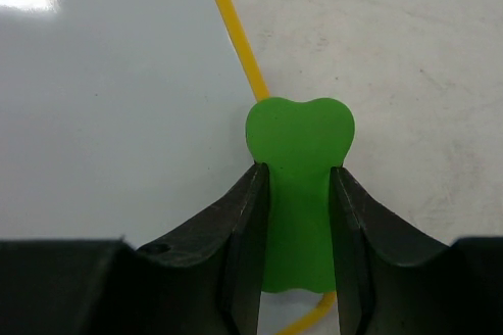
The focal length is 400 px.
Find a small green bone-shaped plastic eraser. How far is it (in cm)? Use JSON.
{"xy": [303, 140], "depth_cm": 14.1}
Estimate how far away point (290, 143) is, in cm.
14.1
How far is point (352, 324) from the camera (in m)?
0.076
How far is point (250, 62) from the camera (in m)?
0.150
